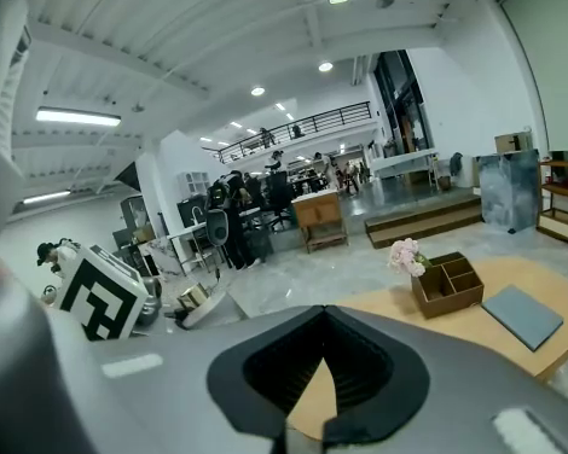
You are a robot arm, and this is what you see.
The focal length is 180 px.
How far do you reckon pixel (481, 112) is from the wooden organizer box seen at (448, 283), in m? 2.546m
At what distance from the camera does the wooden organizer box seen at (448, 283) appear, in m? 0.390m
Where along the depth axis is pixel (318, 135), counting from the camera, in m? 5.122m
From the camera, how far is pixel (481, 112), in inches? 45.4in
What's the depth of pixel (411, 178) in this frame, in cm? 312.8cm
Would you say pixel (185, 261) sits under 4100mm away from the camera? yes
